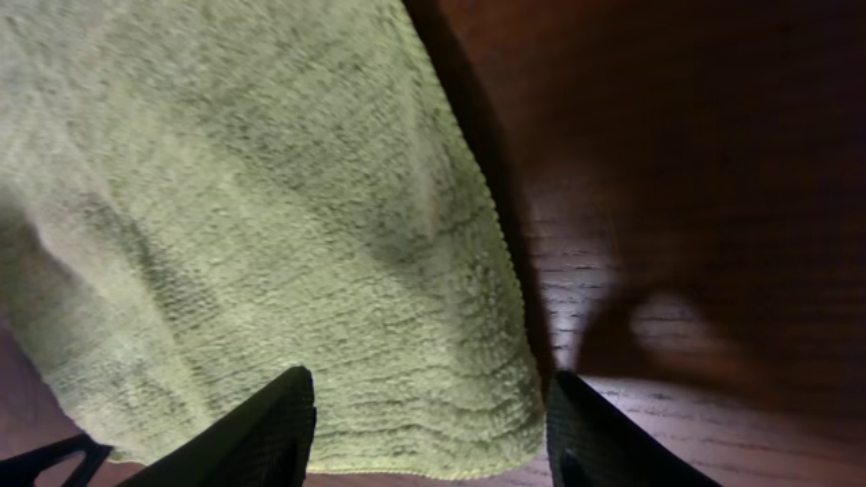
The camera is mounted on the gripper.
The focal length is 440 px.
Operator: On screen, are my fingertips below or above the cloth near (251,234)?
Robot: below
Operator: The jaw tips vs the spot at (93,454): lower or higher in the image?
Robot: higher
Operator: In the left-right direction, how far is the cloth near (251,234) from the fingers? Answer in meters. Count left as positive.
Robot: 0.053
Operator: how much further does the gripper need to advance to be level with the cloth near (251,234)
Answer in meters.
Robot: 0.046
